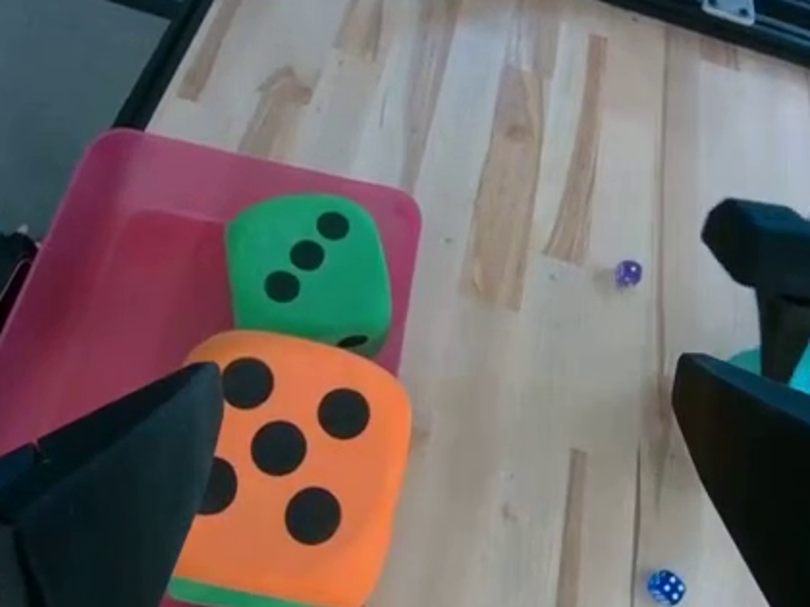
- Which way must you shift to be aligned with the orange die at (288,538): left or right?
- Left
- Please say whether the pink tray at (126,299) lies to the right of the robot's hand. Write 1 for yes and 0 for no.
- 0
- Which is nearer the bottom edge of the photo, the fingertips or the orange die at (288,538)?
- The orange die at (288,538)
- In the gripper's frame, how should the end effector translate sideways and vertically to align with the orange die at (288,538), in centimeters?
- 4.5 cm to the left and 7.9 cm down
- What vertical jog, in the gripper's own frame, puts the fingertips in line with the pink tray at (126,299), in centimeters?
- 8.0 cm down
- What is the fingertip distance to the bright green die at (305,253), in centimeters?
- Around 21.5 cm
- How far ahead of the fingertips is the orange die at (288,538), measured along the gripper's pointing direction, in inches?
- Around 2.1 in
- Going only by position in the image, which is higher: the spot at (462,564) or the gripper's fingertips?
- The gripper's fingertips
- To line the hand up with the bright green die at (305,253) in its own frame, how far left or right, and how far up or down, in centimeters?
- 6.0 cm to the left and 3.8 cm down
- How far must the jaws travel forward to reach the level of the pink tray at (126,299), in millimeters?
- Around 247 mm
